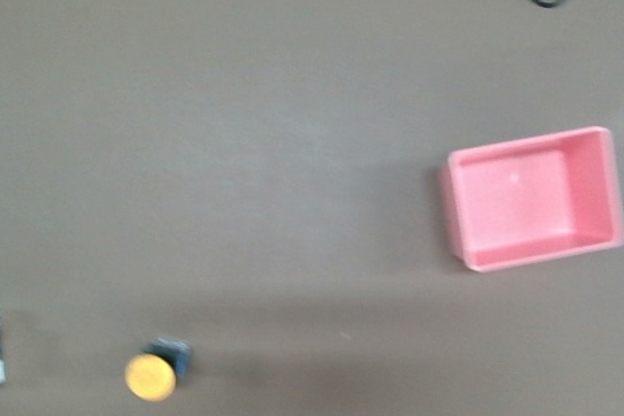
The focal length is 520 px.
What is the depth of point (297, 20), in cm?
51.3
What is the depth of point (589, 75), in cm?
52.8
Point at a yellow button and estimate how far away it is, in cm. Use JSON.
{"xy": [149, 377], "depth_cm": 45.6}
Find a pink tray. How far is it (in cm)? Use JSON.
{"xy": [532, 199], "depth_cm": 53.3}
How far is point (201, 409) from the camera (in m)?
0.534
